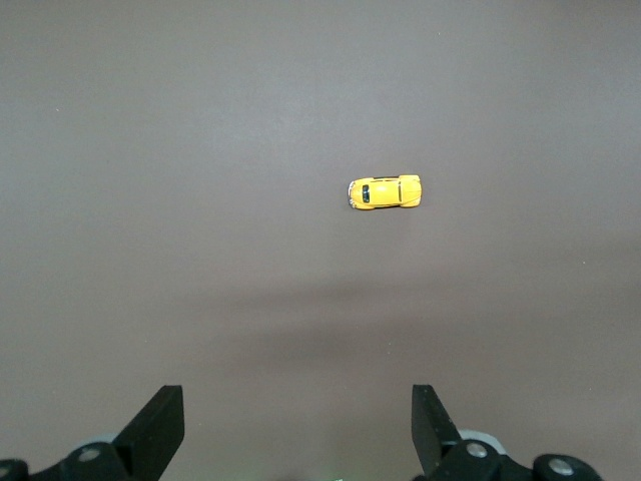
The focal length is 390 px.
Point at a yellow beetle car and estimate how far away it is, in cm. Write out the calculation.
Pixel: (371, 192)
Endpoints: (349, 195), (421, 190)
Apparent size = √((421 - 349)² + (195 - 190)²) = 72 px
Actual size ≈ 10.6 cm
Depth = focal length · actual size / apparent size = 390 · 10.6 / 72 = 57.4 cm
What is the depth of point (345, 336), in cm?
63.0
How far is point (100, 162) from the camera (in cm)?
57.9
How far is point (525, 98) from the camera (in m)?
0.582
